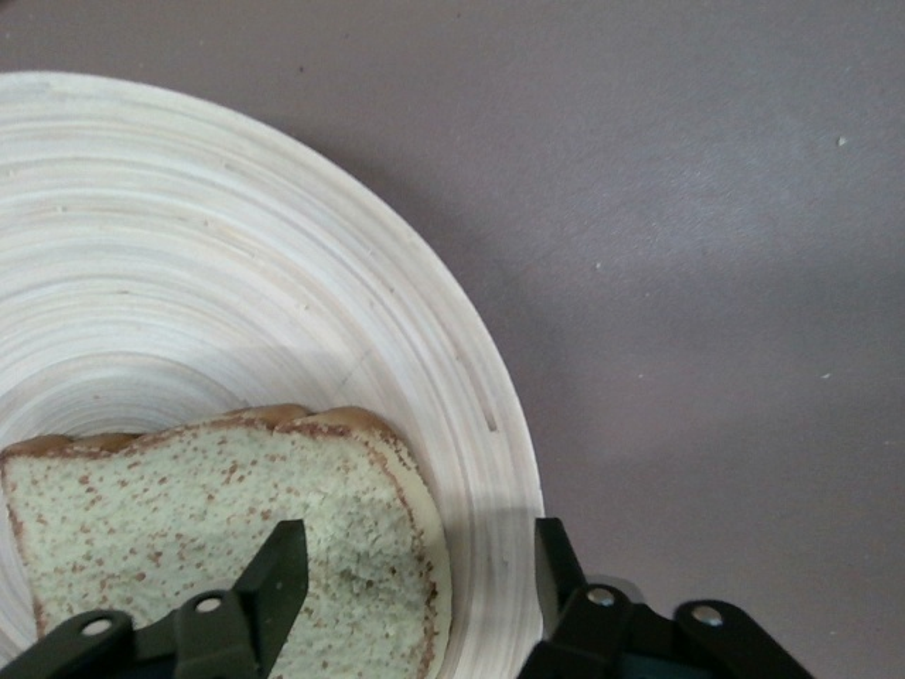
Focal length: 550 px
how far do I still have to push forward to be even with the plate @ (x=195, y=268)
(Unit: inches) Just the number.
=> 1
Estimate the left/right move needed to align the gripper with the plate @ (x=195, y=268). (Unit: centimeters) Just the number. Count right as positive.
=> -7
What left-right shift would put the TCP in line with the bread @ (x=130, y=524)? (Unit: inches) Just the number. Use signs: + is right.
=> -4
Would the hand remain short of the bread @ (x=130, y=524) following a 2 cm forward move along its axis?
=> No.
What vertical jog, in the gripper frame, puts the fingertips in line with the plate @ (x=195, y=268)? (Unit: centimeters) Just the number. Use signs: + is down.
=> -8
